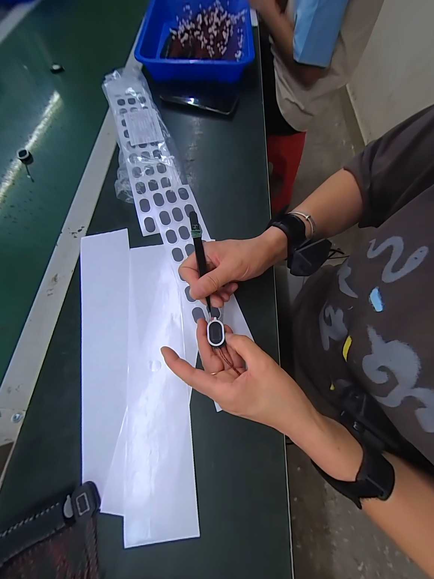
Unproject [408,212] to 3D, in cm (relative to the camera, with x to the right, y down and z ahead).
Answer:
(20.0, -8.0, 21.8)

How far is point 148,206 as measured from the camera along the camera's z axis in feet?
1.122

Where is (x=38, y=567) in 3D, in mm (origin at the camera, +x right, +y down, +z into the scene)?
(-163, 254, 192)

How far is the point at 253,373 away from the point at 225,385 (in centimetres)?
3.1

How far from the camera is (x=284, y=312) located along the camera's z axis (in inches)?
19.89

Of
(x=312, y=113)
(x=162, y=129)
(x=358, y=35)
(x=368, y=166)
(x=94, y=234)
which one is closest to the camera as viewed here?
(x=368, y=166)

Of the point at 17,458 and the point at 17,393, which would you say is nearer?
the point at 17,458

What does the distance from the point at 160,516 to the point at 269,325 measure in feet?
0.775

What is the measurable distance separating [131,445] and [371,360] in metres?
0.285

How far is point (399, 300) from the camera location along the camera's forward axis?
0.691ft

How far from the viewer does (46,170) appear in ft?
1.285

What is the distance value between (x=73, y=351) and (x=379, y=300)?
0.375 metres

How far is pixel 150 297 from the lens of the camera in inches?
11.73

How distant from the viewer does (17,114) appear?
858 millimetres

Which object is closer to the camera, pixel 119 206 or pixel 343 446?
pixel 343 446

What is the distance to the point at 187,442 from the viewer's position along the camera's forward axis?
23.5 centimetres

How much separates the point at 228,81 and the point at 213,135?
0.620 feet

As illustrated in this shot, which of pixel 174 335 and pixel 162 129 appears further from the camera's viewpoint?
pixel 162 129

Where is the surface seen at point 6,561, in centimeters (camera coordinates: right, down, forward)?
(-19.0, 24.5, 18.9)

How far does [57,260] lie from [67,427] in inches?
9.10

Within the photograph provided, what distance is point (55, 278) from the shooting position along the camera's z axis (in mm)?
311

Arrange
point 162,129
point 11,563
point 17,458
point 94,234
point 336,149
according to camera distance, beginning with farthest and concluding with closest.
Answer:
point 336,149
point 162,129
point 94,234
point 17,458
point 11,563

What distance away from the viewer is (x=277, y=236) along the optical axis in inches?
10.66
